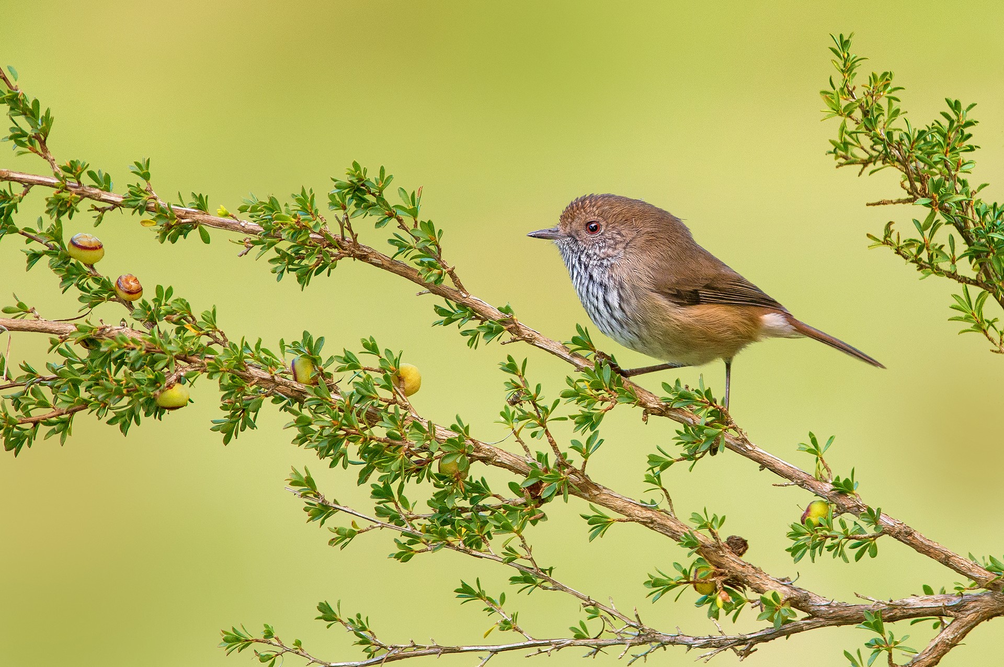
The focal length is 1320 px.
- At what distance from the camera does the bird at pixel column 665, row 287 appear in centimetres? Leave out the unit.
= 33.7
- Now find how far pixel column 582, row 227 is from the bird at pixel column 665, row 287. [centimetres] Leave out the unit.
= 2.9
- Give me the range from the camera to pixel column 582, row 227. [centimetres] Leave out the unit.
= 34.9
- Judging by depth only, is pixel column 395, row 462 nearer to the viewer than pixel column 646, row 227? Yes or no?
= Yes
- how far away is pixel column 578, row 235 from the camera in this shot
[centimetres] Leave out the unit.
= 35.0
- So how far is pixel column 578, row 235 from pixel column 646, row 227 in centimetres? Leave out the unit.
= 1.8
